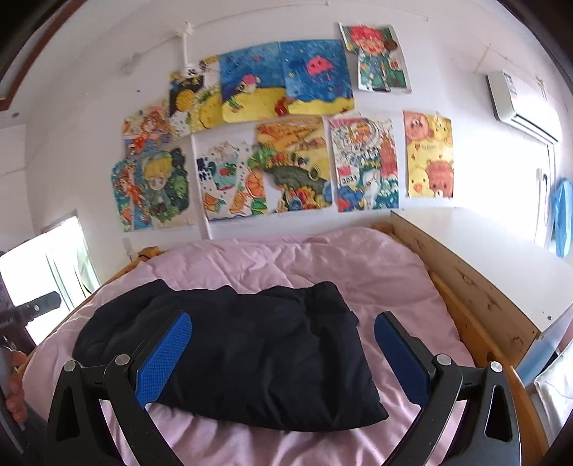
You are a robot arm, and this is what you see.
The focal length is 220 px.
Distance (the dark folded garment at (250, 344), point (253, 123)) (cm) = 76
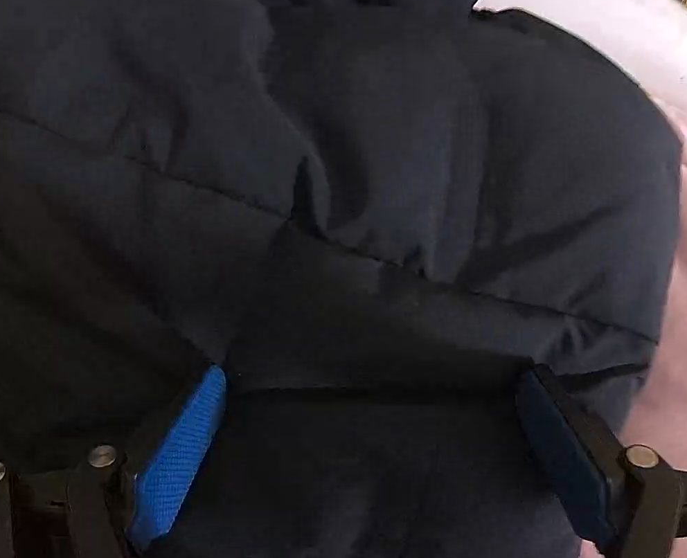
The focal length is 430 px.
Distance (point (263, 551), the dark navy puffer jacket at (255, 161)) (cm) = 11
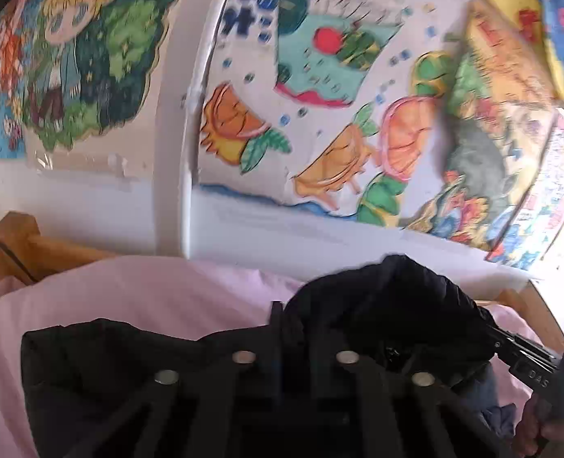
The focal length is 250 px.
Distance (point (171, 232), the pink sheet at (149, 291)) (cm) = 10
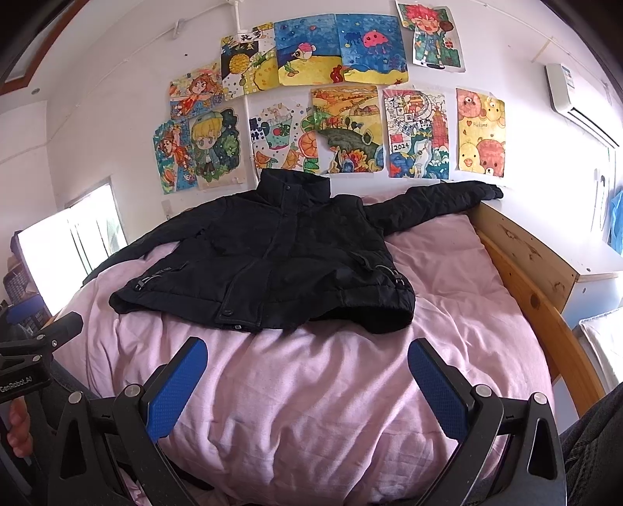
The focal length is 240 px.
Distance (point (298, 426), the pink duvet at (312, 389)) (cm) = 4
